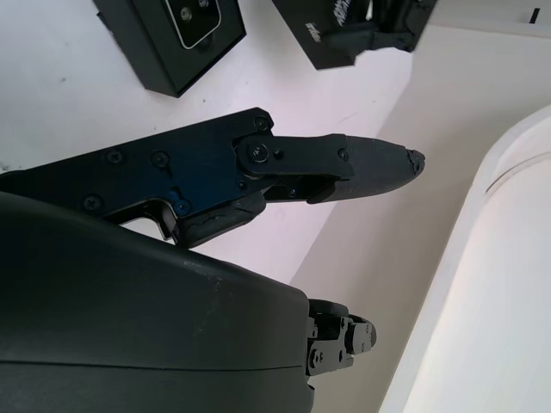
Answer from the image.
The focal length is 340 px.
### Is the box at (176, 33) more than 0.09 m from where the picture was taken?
yes

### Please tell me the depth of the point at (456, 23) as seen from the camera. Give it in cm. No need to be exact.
143 cm

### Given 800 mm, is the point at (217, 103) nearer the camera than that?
yes

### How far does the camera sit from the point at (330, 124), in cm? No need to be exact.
61 cm

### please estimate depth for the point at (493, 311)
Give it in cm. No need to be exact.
88 cm

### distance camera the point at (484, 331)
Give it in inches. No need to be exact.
34 in

